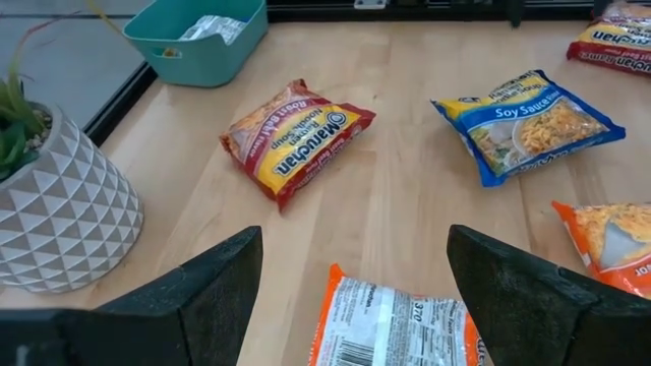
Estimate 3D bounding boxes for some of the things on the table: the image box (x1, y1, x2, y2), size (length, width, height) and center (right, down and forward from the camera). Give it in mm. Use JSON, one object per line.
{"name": "orange ramen noodle packet", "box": [221, 79, 375, 209], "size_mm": [138, 98, 45], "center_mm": [-31, -50, 354]}

